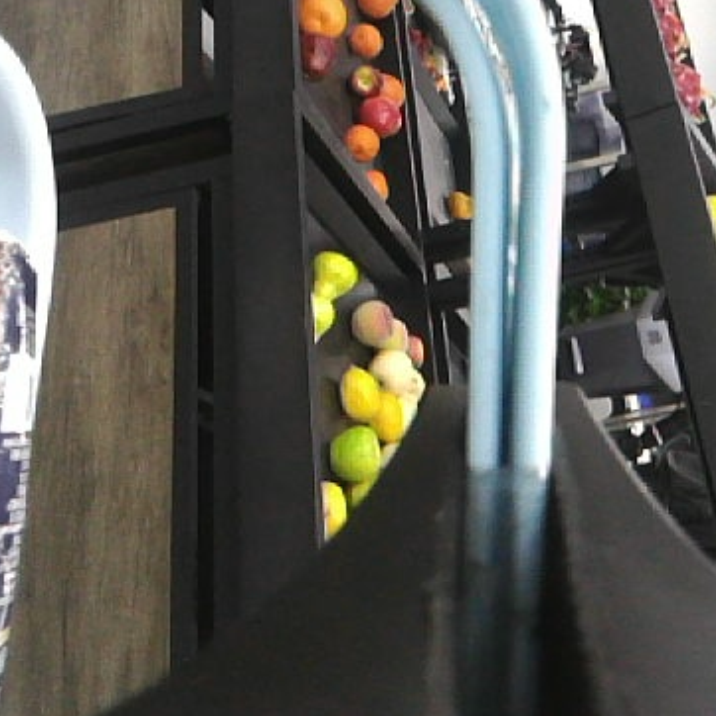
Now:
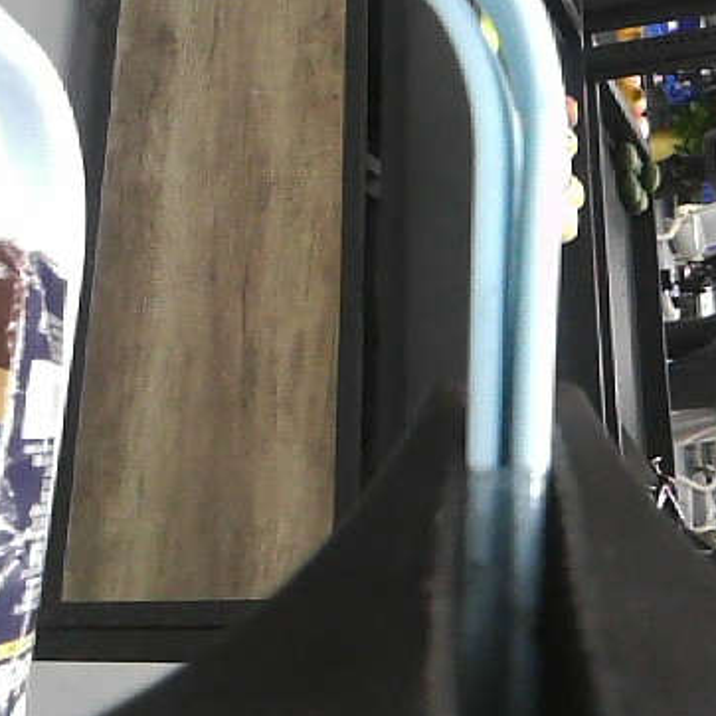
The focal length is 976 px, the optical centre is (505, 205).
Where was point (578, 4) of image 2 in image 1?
[418, 240]
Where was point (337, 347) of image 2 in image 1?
[168, 666]
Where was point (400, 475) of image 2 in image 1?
on the gripper
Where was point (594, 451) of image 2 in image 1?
on the gripper
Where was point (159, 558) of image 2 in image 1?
out of view
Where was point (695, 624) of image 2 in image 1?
on the gripper
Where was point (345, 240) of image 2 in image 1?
[175, 541]
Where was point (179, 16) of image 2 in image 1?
out of view
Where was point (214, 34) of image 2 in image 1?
hidden
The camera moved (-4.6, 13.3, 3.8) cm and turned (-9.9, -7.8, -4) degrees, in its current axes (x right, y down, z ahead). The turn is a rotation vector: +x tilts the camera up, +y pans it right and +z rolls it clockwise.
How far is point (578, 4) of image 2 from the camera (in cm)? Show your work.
In image 1: (418, 240)
Lens distortion: small
With the camera's turn undone = (418, 240) rotated by (9.9, 7.8, 4) degrees = (555, 69)
Shift in y = 69 - 4 = 65 px
Pixels from centre = 69 - 205 = -136 px
Depth = (focal length * move down - pixels from centre * move ahead) / shift = (976 * 13.3 - (-136) * 3.8) / 65 = (12980.8 - (-516.8)) / 65 = 13497.6 / 65 = 207.7 cm
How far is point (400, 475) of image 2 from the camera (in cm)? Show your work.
In image 1: it moves with the camera, so can't triangulate
Depth ≈ 9.1 cm
